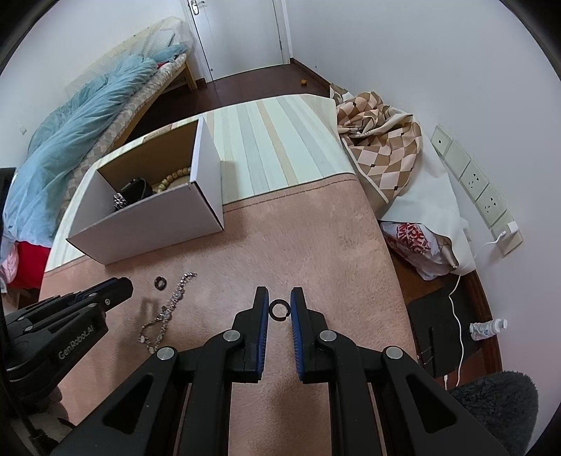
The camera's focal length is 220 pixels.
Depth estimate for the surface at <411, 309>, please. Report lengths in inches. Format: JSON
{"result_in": 20.4}
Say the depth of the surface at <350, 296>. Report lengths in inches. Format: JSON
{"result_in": 6.4}
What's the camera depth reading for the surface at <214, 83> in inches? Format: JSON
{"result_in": 68.3}
